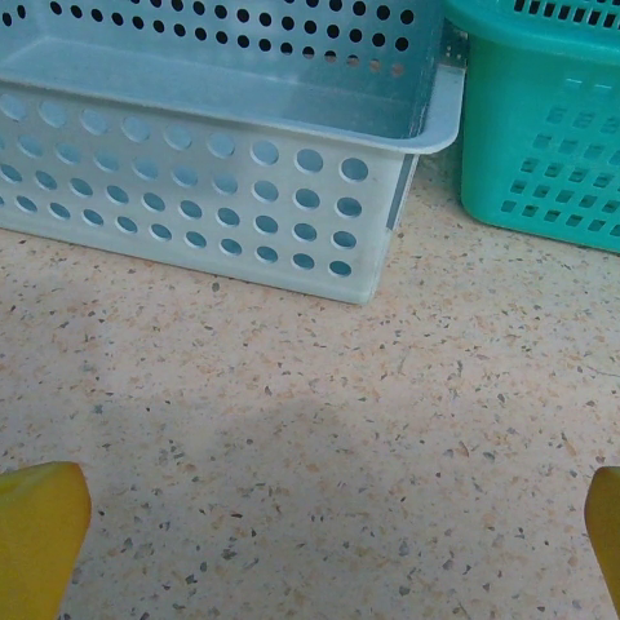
Prompt: Which way, left or right, should you tell someone standing in front of the camera and facing it to turn so the teal basket seen at column 602, row 125 is straight ahead?
Response: Left.

Prompt: Is the pixel column number of the white perforated basket seen at column 208, row 136 lower than that of the image's centre column?
Response: Yes.

Prompt: Which direction, right or left, would you tug the white perforated basket seen at column 208, row 136 to get it farther from the middle of the image?
Response: Left.

Prompt: Suppose the robot wants the teal basket seen at column 602, row 125 dead centre in its view. Should it rotate the camera left or right?
Response: Right.

